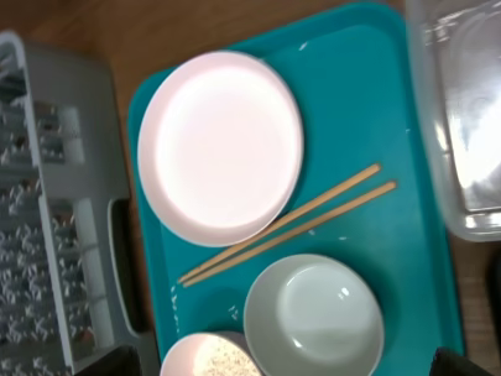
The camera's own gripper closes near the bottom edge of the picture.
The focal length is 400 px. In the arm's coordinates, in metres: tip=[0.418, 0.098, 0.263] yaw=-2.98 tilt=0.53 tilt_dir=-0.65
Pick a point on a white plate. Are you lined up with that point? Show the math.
White plate: at (222, 131)
Spot straight below the gripper: (403, 248)
Gap right in the picture ~ -0.171 m
Gap up in the picture ~ 0.107 m
Picture right, in the arm's axes = (cos(yaw), sin(yaw)) = (cos(-2.98), sin(-2.98)) = (-0.987, -0.161)
Picture up, in the arm's axes = (-sin(yaw), cos(yaw)) = (0.161, -0.987)
Move = gap right * picture right + gap up * picture up = -0.171 * (-0.987, -0.161) + 0.107 * (0.161, -0.987) = (0.186, -0.078) m
New position = tip + move = (0.418, 0.098) + (0.186, -0.078) = (0.604, 0.020) m
Distance to move = sqrt(0.186**2 + (-0.078)**2) = 0.202 m
Lined up (within 0.02 m)? 0.202 >= 0.02, so no
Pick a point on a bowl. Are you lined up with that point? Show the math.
Bowl: at (313, 319)
Spot straight below the gripper: (403, 248)
Gap right in the picture ~ -0.078 m
Gap up in the picture ~ -0.069 m
Picture right, in the arm's axes = (cos(yaw), sin(yaw)) = (cos(-2.98), sin(-2.98)) = (-0.987, -0.161)
Picture up, in the arm's axes = (-sin(yaw), cos(yaw)) = (0.161, -0.987)
Move = gap right * picture right + gap up * picture up = -0.078 * (-0.987, -0.161) + (-0.069) * (0.161, -0.987) = (0.066, 0.081) m
New position = tip + move = (0.418, 0.098) + (0.066, 0.081) = (0.484, 0.179) m
Distance to move = sqrt(0.066**2 + 0.081**2) = 0.104 m
Lined up (within 0.02 m)? 0.104 >= 0.02, so no
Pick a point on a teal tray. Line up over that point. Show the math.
Teal tray: at (338, 53)
Spot straight below the gripper: (403, 248)
Gap right in the picture ~ -0.058 m
Gap up in the picture ~ 0.171 m
Picture right, in the arm's axes = (cos(yaw), sin(yaw)) = (cos(-2.98), sin(-2.98)) = (-0.987, -0.161)
Picture up, in the arm's axes = (-sin(yaw), cos(yaw)) = (0.161, -0.987)
Move = gap right * picture right + gap up * picture up = -0.058 * (-0.987, -0.161) + 0.171 * (0.161, -0.987) = (0.085, -0.159) m
New position = tip + move = (0.418, 0.098) + (0.085, -0.159) = (0.503, -0.061) m
Distance to move = sqrt(0.085**2 + (-0.159)**2) = 0.180 m
Lined up already (within 0.02 m)? 0.180 >= 0.02, so no
